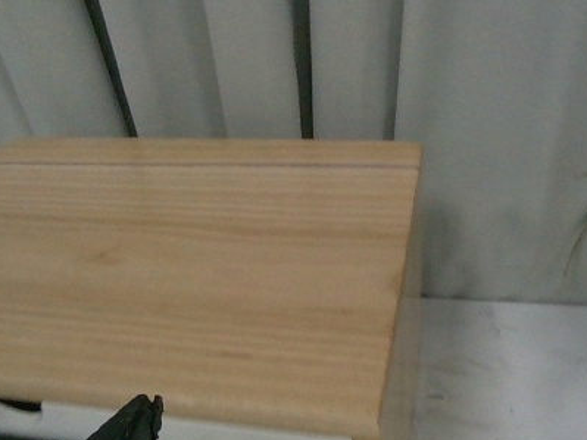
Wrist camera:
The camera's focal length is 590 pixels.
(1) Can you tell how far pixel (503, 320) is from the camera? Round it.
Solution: 57cm
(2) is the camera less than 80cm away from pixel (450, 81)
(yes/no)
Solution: Yes
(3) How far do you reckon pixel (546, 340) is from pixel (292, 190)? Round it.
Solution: 31cm
